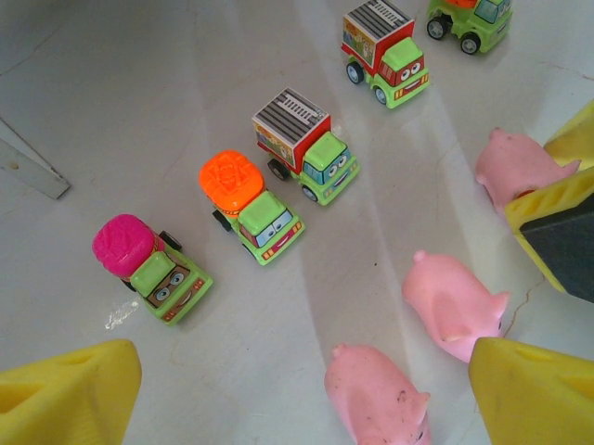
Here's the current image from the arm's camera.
Measured point to point, the orange-topped truck near [251, 205] and the pink-topped truck near [149, 264] are 0.051 meters apart.
Measured point to point, the surface at [276, 326] and the surface at [393, 355] are 0.055 meters apart.
Measured point to point, the surface at [23, 99] and the surface at [346, 405] are 0.283 meters apart.
